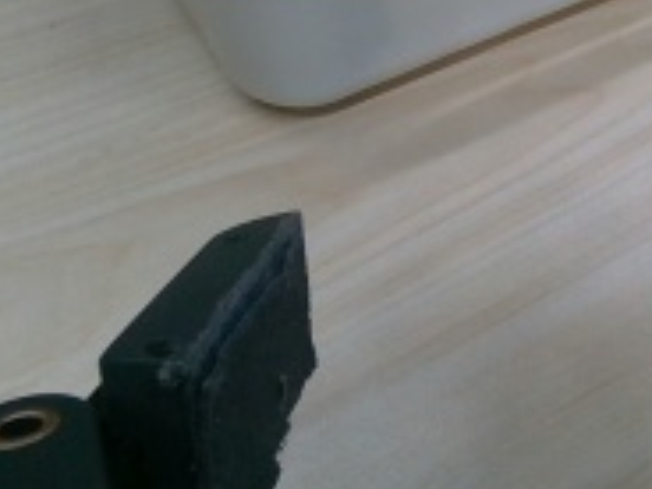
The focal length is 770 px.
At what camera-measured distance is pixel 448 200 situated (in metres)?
0.19

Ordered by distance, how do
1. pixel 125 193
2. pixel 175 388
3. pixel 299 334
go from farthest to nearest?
pixel 125 193, pixel 299 334, pixel 175 388

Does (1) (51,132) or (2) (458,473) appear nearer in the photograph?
(2) (458,473)

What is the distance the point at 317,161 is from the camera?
0.21 meters

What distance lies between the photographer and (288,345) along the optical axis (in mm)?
96

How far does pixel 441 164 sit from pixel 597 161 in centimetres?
4.2

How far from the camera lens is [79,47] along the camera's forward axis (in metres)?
0.24

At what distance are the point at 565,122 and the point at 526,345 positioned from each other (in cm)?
7.1

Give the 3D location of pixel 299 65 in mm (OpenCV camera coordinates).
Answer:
(-6, -44, 193)

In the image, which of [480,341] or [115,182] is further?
[115,182]

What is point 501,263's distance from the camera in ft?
0.59

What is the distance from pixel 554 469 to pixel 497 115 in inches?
3.94

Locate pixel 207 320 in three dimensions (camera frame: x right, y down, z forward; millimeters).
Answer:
(-11, 7, 78)

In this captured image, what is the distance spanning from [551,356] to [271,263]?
95 mm

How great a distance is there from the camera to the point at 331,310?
180 millimetres

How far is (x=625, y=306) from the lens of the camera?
0.17m

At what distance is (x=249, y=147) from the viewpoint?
21.2 cm

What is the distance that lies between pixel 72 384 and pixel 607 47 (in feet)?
0.55

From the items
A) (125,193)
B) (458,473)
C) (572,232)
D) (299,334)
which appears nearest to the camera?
(299,334)

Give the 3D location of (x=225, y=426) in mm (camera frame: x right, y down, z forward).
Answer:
(-9, 17, 76)

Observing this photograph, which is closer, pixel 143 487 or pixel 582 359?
pixel 143 487

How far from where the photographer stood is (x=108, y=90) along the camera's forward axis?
0.758 ft

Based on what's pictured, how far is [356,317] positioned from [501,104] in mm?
77
